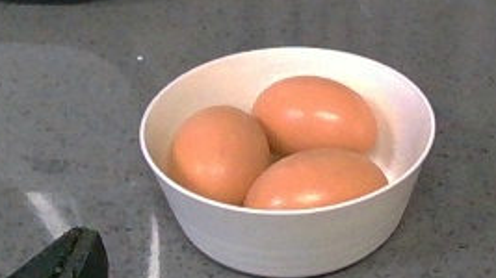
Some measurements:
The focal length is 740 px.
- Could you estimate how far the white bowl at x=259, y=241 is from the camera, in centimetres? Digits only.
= 26.4
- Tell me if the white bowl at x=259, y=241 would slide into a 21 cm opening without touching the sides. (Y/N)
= Y
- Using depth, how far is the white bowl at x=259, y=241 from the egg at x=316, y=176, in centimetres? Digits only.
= 3.1
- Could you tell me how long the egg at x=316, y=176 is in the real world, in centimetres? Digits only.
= 4.9
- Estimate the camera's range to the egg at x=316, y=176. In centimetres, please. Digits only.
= 27.3
